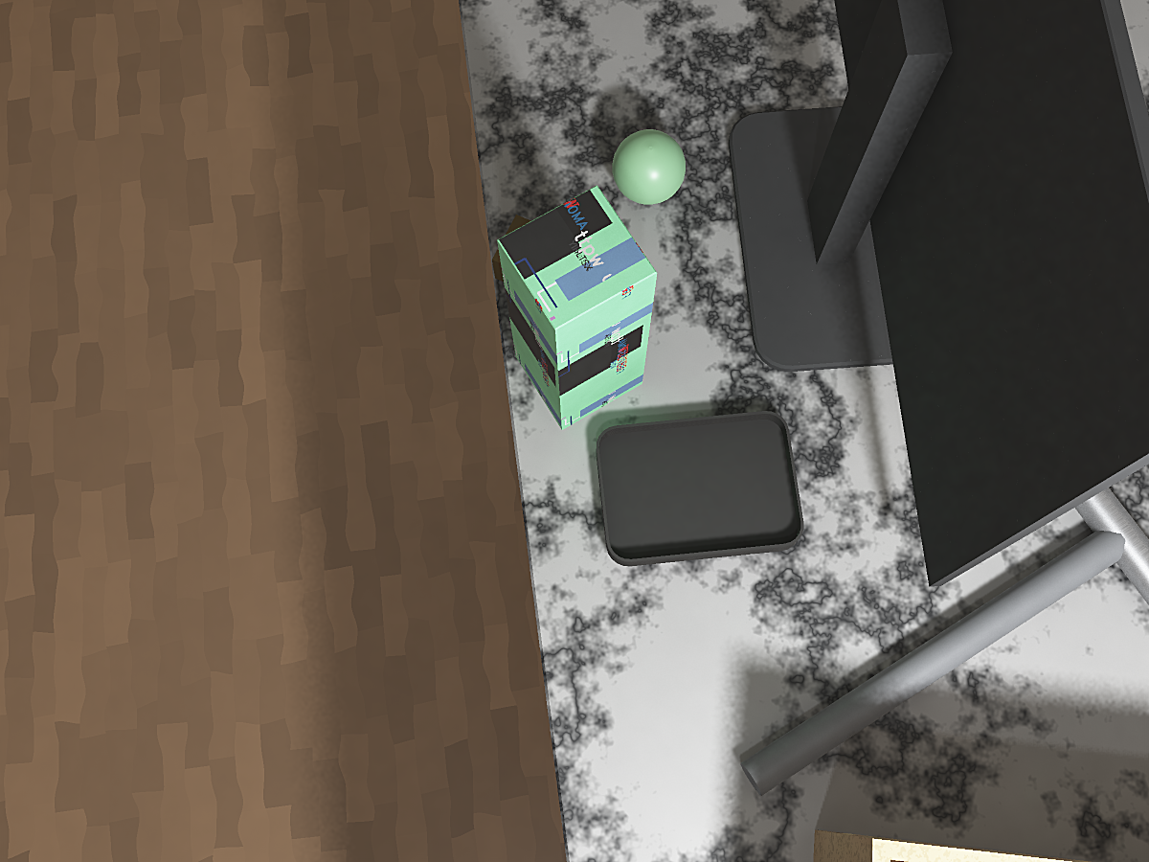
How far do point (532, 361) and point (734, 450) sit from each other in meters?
0.166

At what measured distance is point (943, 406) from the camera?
71.6cm

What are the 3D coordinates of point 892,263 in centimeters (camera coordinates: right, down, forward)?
(21.5, -11.3, 80.0)

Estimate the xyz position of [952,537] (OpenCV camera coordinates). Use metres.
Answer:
(0.229, 0.065, 0.718)

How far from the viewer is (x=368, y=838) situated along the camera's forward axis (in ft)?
5.095

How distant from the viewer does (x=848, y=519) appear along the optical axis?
0.862 metres

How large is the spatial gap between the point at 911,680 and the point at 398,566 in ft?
3.208

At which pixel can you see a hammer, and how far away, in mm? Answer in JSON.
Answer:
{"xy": [962, 641], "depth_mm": 811}

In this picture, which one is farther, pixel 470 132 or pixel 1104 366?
pixel 470 132

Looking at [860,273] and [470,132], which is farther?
[470,132]

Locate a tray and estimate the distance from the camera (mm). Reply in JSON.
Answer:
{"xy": [698, 488], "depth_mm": 867}

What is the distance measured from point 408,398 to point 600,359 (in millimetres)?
978

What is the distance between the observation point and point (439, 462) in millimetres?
1702

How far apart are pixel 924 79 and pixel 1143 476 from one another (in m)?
0.374

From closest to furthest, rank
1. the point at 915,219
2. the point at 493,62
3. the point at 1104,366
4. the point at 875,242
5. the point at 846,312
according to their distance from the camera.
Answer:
the point at 1104,366 → the point at 915,219 → the point at 875,242 → the point at 846,312 → the point at 493,62

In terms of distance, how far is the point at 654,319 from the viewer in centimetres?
91.0

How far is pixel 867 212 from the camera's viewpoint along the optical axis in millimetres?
832

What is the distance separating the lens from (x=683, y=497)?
865 mm

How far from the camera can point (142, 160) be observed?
6.070 ft
